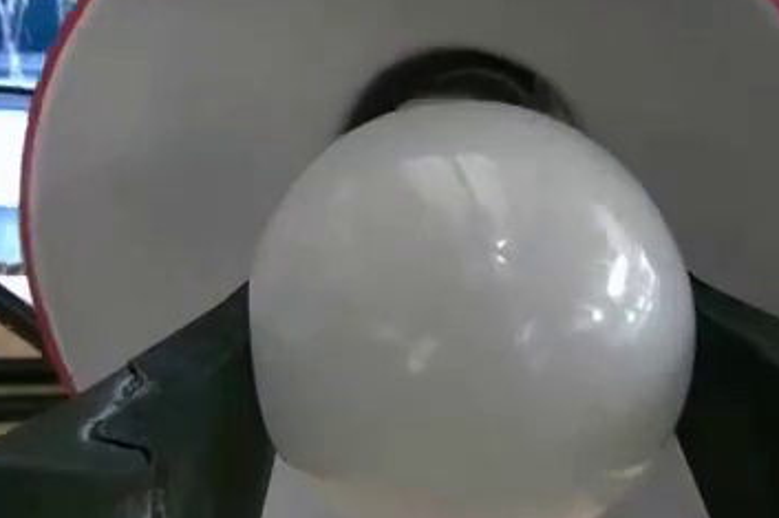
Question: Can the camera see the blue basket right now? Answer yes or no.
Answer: no

Question: Point to the white lightbulb, then give the depth in inches.
Answer: (462, 322), 3 in

